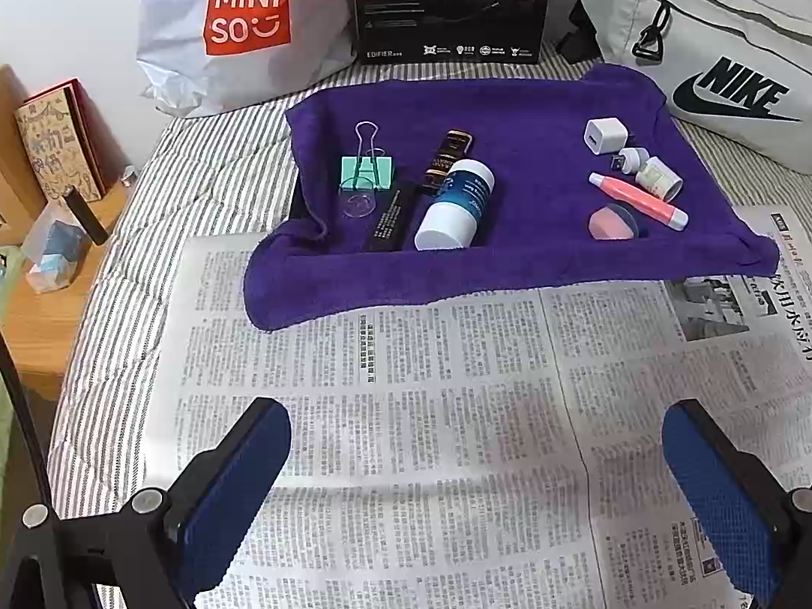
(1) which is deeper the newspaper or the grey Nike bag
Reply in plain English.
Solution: The grey Nike bag is the farther one.
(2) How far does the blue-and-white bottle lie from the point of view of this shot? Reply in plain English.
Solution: It's about 30.7 centimetres away.
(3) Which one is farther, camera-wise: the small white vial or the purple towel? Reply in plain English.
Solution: The small white vial, it's more distant.
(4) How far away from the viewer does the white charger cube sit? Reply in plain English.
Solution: I'd say 38.2 centimetres.
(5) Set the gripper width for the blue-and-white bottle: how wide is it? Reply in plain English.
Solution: Just about 3.5 centimetres.
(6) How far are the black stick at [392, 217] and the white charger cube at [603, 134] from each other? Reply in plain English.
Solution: approx 19.8 centimetres
